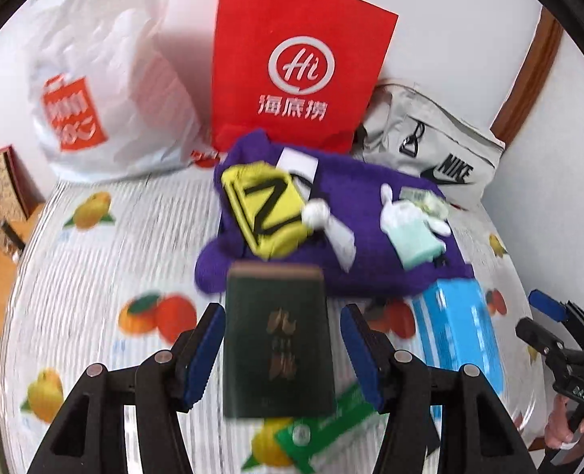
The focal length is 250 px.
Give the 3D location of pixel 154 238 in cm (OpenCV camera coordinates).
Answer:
(-15.6, 0.0, 25.1)

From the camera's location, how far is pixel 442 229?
320 millimetres

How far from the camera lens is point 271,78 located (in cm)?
27.3

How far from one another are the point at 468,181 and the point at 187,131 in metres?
0.50

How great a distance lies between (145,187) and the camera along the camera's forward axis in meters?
0.29

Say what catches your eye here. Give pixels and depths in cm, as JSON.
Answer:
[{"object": "dark green box", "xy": [277, 344], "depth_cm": 15.9}]

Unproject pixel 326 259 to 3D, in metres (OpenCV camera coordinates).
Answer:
(0.039, 0.026, 0.280)

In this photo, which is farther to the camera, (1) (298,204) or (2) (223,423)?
(1) (298,204)

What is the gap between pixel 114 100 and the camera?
6.80 inches

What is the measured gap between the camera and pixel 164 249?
0.25 metres

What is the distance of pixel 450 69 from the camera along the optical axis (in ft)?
1.20

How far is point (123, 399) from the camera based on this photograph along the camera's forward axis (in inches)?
2.20

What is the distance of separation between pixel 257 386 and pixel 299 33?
35.6 cm

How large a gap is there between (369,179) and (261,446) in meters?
0.38

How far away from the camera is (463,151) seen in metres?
0.36

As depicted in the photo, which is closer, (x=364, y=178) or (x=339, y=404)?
(x=339, y=404)

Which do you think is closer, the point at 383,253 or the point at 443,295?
the point at 443,295

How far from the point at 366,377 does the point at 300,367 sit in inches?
3.52
